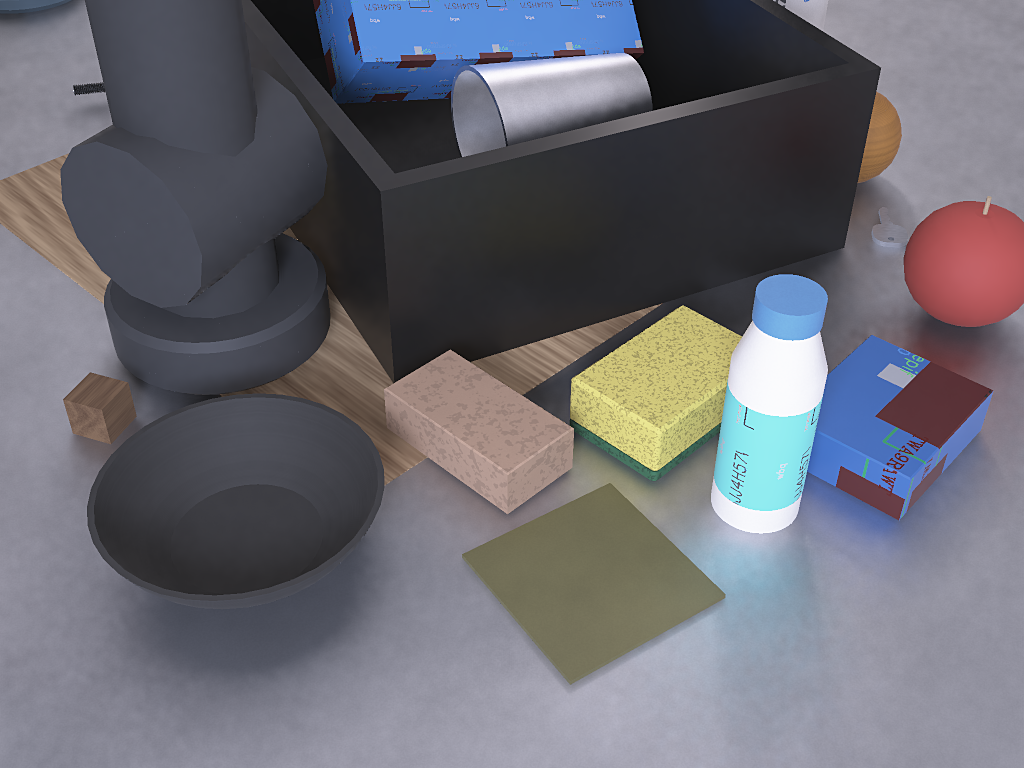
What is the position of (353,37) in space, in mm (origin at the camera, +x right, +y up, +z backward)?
(-96, 209, -763)

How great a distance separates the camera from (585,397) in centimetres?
62.8

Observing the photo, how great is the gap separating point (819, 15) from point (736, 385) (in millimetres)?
436

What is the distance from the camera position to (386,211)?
60.9cm

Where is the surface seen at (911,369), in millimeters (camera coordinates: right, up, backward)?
(204, 7, -645)

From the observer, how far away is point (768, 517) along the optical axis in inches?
23.18

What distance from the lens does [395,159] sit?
0.856 metres

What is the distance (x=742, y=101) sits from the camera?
2.206 ft

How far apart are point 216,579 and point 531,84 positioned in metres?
0.368

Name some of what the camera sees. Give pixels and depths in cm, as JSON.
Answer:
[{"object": "tile", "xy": [592, 581], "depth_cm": 56.9}, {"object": "bowl", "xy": [236, 500], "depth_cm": 60.5}]

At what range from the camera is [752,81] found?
2.613 feet

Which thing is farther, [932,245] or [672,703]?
[932,245]

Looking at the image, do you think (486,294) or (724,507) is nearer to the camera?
(724,507)

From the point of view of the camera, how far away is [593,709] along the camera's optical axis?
1.703 ft

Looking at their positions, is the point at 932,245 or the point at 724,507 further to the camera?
the point at 932,245

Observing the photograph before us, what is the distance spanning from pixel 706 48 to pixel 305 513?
43.1cm

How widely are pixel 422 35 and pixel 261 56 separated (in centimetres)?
10.1

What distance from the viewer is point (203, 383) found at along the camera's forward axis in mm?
660
